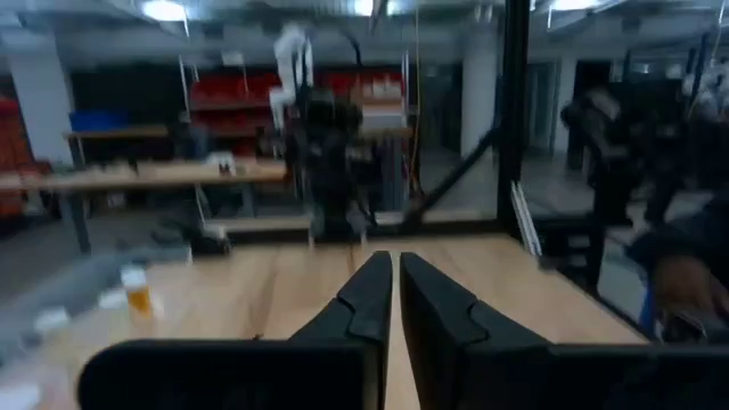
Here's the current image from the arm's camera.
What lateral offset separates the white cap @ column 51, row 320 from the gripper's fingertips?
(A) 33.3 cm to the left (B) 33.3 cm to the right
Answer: (A)
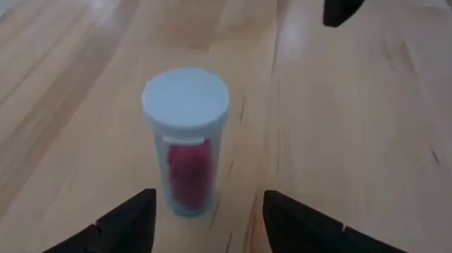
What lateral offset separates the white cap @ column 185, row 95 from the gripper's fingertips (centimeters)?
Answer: 1.1 cm to the left
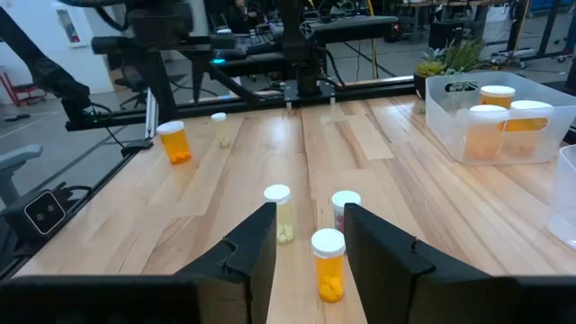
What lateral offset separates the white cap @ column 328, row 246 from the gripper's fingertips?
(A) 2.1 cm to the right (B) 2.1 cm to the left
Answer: (A)
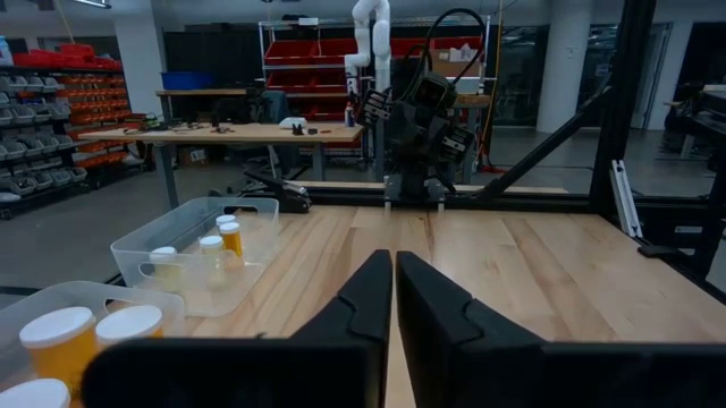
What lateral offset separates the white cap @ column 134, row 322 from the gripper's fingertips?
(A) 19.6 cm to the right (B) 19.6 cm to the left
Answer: (B)
